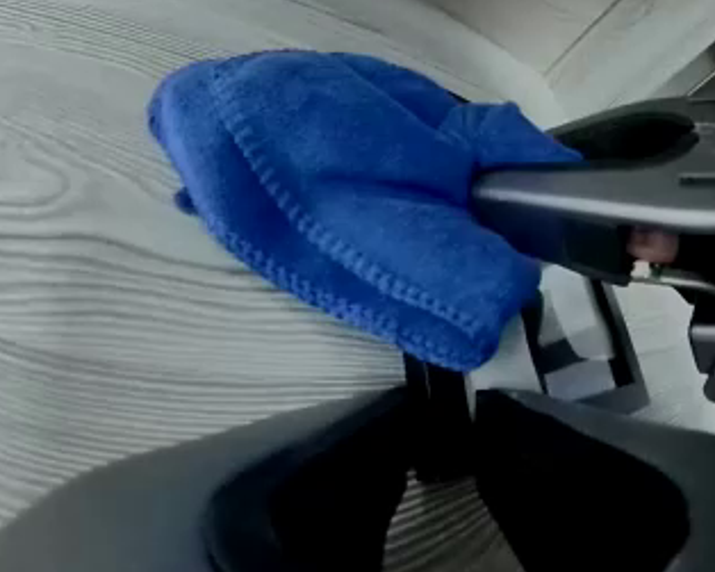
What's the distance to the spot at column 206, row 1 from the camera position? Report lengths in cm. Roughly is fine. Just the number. 15
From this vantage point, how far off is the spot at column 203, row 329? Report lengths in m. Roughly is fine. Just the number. 0.10
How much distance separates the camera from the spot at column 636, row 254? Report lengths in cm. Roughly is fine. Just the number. 8
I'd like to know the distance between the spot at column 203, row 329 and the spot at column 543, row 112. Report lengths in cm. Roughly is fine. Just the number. 36
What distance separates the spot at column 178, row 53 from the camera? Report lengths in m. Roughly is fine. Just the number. 0.13
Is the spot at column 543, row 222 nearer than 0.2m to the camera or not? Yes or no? Yes.
